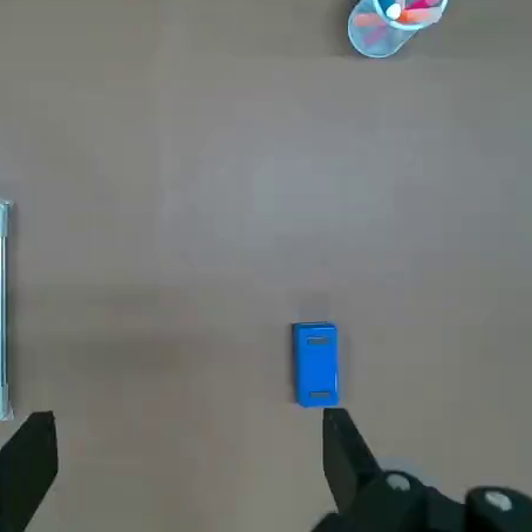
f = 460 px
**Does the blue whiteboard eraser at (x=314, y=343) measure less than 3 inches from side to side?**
yes

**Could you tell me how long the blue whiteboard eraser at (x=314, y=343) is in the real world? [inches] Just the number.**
4.5

